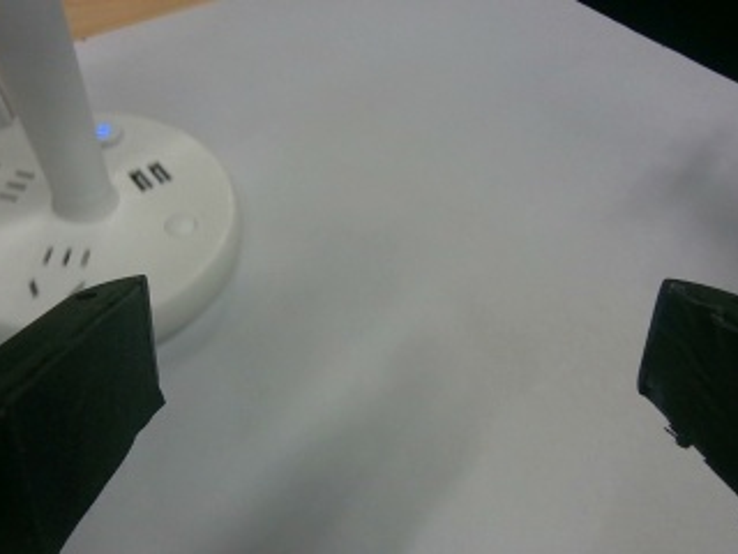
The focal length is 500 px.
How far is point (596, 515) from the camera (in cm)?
19.1
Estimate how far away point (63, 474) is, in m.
0.065
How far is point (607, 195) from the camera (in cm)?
30.8
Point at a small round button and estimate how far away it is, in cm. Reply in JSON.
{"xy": [181, 227], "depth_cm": 19.9}
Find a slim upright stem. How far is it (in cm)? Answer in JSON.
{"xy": [44, 105], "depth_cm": 15.1}
